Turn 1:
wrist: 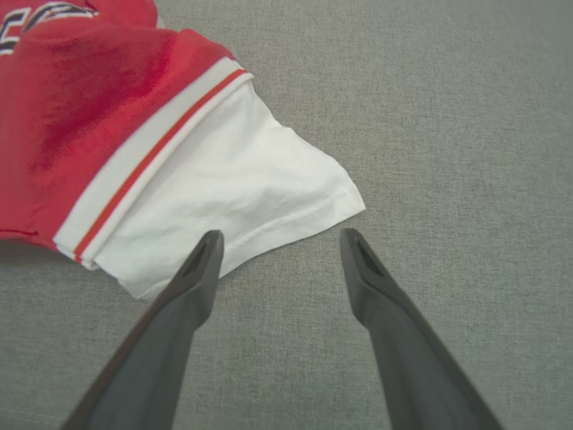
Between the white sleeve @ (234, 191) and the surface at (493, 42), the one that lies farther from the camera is the surface at (493, 42).
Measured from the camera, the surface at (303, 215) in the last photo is eighteen centimetres away.
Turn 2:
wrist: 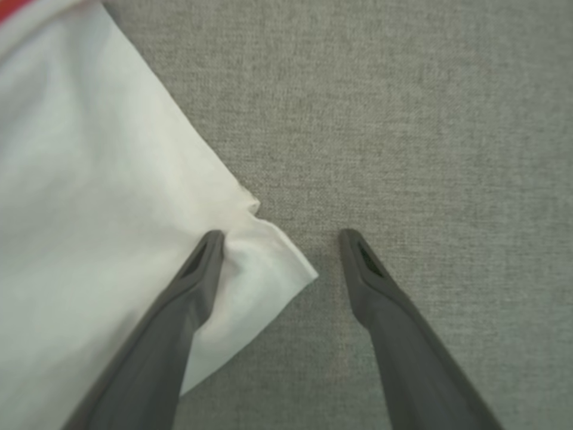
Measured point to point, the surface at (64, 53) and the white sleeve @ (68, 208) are five centimetres apart.
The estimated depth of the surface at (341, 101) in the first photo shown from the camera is twenty-two centimetres.
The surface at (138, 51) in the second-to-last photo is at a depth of twelve centimetres.
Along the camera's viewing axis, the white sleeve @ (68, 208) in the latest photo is nine centimetres out.
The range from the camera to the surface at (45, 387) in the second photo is eight centimetres.
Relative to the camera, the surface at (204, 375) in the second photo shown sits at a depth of nine centimetres.
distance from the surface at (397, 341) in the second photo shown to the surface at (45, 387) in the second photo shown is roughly ten centimetres
